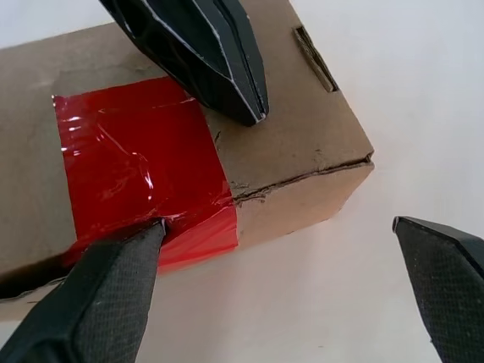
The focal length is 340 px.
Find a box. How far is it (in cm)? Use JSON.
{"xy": [294, 167], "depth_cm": 10.5}
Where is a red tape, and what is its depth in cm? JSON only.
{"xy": [141, 162], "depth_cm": 10.4}
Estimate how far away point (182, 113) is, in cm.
11.1
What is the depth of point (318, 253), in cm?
14.6
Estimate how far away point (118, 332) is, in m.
0.068
